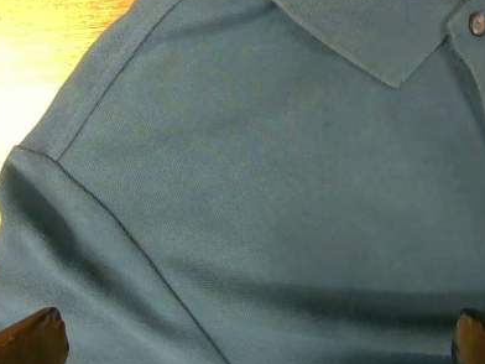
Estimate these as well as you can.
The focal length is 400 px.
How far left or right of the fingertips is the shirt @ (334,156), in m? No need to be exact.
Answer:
0.04 right
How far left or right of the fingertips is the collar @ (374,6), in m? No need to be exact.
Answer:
0.06 right
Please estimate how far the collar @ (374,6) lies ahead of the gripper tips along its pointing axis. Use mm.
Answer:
157
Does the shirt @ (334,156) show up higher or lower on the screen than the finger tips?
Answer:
higher
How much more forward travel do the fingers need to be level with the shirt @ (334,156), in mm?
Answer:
128
